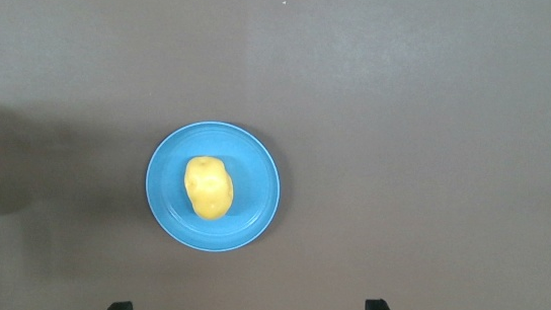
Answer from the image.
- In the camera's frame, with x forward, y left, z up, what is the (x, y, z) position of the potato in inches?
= (21.2, 3.7, -1.3)
